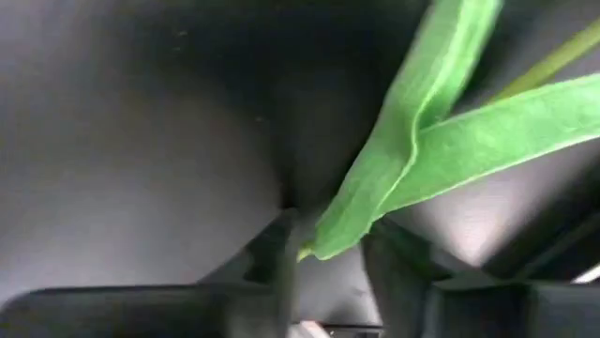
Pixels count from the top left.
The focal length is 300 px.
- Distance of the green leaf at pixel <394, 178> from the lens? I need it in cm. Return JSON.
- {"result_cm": 7.9}
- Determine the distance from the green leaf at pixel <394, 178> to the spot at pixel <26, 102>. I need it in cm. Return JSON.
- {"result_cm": 9.0}
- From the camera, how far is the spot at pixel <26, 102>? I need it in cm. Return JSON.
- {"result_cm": 6.9}
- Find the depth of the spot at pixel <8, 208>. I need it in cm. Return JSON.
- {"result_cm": 9.5}
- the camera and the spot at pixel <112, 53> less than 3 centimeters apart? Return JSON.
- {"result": false}
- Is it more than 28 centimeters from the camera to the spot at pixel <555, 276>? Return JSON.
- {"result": false}
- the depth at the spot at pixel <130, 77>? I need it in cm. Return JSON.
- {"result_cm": 6.6}
